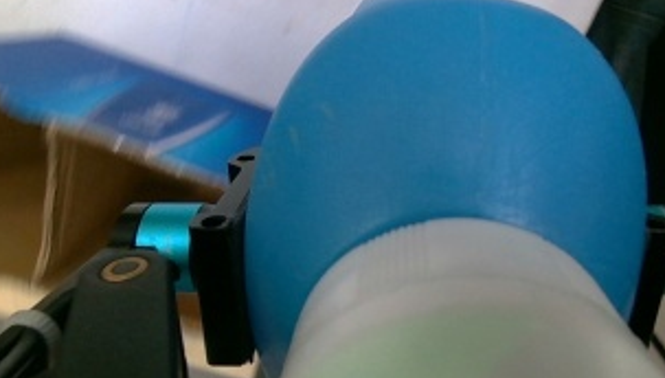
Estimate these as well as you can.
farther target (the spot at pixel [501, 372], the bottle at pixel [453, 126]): the bottle at pixel [453, 126]
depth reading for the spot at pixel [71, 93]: 27.4 cm
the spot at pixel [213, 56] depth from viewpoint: 37.8 cm
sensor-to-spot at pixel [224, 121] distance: 32.1 cm
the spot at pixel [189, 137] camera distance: 27.7 cm
